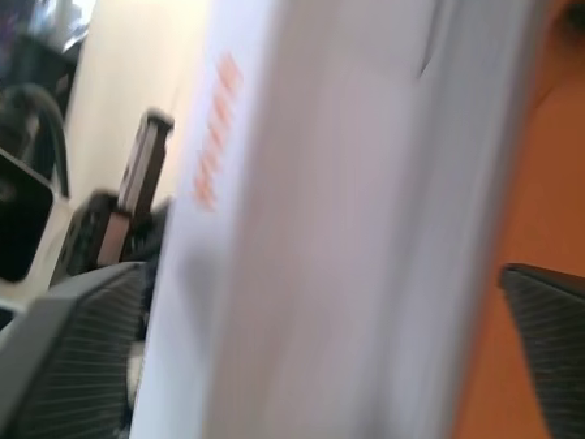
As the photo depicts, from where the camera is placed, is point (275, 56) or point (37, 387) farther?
point (275, 56)

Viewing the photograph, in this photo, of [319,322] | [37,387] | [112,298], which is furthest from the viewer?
[319,322]

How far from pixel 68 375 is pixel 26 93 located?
17.4 centimetres

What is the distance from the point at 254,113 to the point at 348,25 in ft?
0.12

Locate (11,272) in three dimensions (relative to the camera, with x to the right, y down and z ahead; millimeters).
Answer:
(-96, 18, 172)

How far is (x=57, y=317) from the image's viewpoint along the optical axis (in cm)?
6.8

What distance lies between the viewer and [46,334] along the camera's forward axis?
6.5 cm

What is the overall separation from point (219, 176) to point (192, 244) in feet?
0.05

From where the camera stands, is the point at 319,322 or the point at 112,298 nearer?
the point at 112,298

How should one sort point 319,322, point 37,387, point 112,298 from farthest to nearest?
point 319,322 > point 112,298 > point 37,387

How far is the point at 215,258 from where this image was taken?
0.10m

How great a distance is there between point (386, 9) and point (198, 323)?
8.7 cm

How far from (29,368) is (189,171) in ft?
0.18

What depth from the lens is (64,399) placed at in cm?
6.4

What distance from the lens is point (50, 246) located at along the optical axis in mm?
184

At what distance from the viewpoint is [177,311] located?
0.10 m

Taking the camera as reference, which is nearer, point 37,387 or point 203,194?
point 37,387

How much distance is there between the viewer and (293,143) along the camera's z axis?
0.11m

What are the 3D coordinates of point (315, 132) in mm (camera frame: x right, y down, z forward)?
(5, -19, 112)

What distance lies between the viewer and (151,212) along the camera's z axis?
0.20 metres

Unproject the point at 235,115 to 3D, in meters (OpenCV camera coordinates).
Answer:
(-0.011, -0.020, 0.098)

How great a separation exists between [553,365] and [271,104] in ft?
0.22

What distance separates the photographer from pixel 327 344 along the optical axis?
0.425 feet
